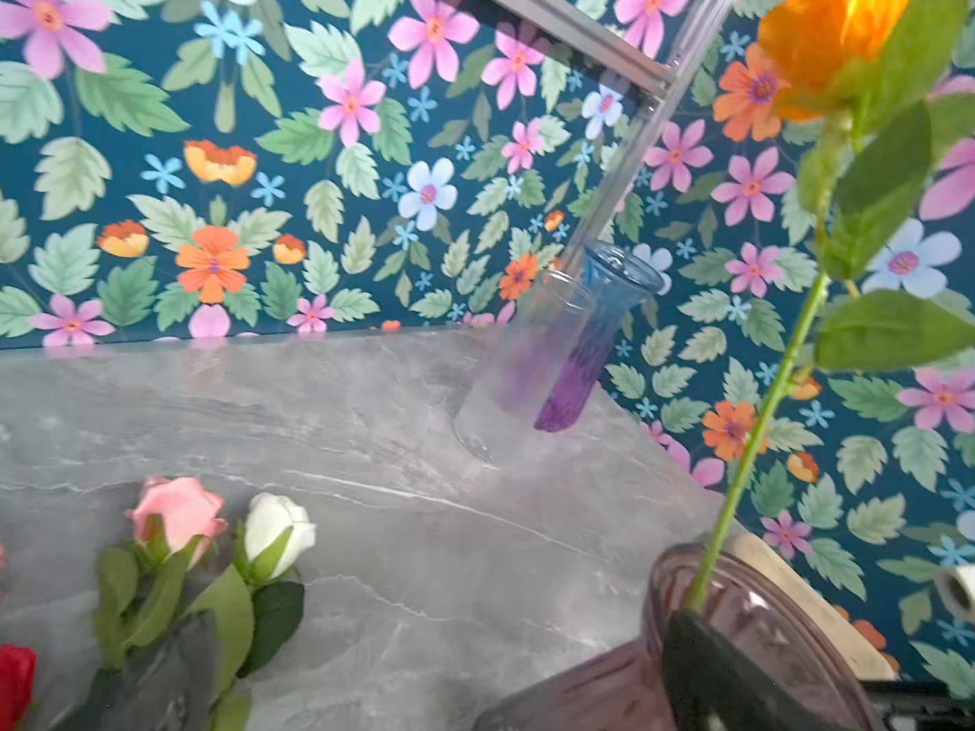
The gripper should back off from the white rose near (x=277, y=518); which way should it move sideways?
Answer: right
Would a straight-line move of 0.69 m from the gripper's fingertips be too short to reach the pink rose near (x=177, y=501)?
Answer: No.
